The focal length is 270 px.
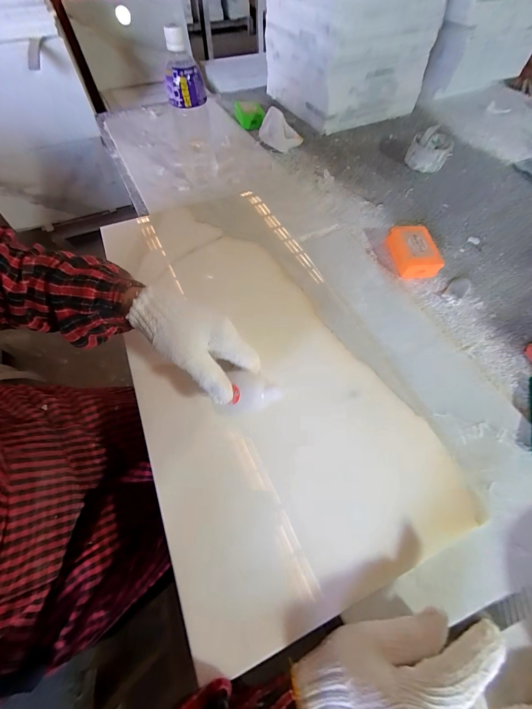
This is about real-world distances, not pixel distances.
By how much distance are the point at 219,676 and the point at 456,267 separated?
597 mm

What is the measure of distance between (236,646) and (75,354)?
141.7 cm

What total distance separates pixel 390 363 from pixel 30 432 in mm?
461

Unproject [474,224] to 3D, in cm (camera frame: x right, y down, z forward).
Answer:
(40.0, -25.0, 51.6)

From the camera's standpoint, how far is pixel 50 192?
1424 mm

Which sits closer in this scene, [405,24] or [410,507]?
[410,507]

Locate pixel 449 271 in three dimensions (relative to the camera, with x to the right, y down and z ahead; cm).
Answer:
(30.9, -14.0, 45.3)

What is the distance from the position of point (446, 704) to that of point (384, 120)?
100.4 centimetres

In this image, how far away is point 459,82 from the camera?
693mm

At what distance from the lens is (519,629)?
0.784 ft

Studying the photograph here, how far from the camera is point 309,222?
1.639 ft

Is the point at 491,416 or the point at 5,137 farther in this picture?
the point at 5,137

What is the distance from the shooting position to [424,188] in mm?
565

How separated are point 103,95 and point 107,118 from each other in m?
1.461

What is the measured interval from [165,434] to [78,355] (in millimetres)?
1272

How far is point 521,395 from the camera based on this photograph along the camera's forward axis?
1.144 ft

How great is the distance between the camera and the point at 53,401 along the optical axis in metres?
0.380

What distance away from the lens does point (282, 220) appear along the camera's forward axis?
0.520 metres

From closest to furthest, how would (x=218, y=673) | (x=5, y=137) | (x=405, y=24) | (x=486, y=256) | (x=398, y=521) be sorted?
(x=218, y=673)
(x=398, y=521)
(x=486, y=256)
(x=405, y=24)
(x=5, y=137)

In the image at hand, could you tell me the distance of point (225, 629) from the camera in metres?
0.231

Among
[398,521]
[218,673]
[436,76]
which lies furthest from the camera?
[436,76]

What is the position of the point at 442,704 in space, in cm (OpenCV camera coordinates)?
(11.4, 22.6, 17.4)

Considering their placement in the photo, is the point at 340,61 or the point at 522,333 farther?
the point at 340,61
